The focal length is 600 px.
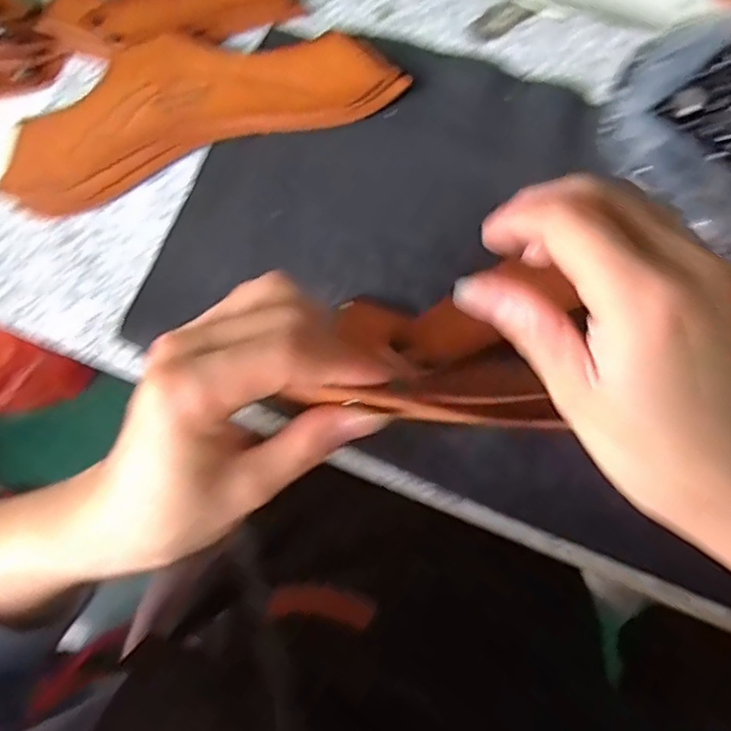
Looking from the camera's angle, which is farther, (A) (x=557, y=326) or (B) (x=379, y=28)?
(B) (x=379, y=28)

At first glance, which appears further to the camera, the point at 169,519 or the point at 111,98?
the point at 111,98

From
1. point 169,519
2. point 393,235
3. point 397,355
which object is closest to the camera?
point 169,519

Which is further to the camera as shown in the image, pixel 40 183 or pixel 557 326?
pixel 40 183

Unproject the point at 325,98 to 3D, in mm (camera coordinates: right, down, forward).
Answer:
(-23, -157, 336)

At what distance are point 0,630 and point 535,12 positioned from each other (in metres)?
0.423

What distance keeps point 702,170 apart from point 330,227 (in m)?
0.190

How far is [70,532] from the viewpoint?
23.3 centimetres

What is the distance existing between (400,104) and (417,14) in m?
0.069

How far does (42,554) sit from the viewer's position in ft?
0.784

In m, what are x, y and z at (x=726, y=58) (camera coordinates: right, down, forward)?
(0.178, -0.152, 0.274)

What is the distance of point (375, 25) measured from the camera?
1.178 ft

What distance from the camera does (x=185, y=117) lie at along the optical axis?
35.3cm

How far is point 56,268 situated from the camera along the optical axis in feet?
1.164

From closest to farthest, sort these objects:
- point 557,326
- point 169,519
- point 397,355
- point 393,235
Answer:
point 557,326 < point 169,519 < point 397,355 < point 393,235

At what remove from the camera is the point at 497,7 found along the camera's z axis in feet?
1.140

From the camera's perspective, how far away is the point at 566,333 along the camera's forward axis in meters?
0.185

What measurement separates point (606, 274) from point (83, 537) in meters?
0.198

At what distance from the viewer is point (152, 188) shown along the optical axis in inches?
13.94

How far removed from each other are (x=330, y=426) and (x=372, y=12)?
28.5 cm

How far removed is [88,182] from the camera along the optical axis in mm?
355

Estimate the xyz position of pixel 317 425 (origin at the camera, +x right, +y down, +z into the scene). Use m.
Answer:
(-0.017, 0.019, 0.214)
